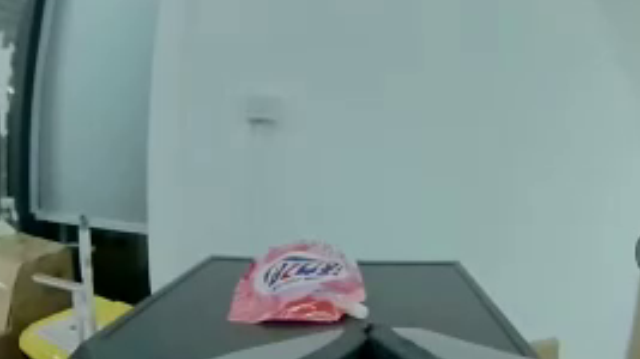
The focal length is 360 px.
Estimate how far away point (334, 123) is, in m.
1.074
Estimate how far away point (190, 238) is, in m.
1.071
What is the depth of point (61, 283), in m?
0.622
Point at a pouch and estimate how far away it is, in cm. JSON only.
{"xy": [293, 286], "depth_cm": 56.4}
